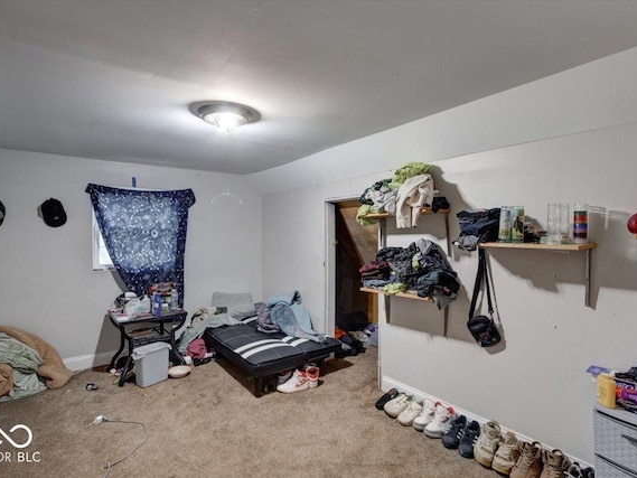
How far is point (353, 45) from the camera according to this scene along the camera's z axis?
1.60 metres

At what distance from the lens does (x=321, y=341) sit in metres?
3.59

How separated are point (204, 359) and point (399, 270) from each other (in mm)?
2459

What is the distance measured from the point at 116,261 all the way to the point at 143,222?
0.54 metres

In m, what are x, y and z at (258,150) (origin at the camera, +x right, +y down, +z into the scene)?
(-0.63, -0.92, 3.52)

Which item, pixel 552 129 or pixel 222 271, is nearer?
pixel 552 129

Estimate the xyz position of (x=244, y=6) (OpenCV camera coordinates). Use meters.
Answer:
(-0.29, -0.90, 1.31)

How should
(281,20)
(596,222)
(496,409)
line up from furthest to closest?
(496,409) > (596,222) > (281,20)

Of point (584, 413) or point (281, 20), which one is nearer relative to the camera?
point (281, 20)

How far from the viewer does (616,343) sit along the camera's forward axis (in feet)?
6.29

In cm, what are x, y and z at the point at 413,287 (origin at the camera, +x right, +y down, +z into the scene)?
(76, 39, 274)

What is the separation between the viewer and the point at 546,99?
1.97 metres

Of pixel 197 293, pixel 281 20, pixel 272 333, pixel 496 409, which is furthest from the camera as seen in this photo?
pixel 197 293

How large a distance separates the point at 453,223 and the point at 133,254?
3.48 meters

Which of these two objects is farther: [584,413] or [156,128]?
[156,128]

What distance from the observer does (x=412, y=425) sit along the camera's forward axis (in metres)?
2.62

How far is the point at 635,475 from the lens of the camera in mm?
1661

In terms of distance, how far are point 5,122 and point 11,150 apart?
107cm

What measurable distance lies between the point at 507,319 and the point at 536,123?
1285 mm

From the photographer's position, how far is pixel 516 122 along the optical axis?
7.09ft

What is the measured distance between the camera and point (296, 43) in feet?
5.15

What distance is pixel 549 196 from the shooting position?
7.04ft

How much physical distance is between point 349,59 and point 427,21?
0.42 m
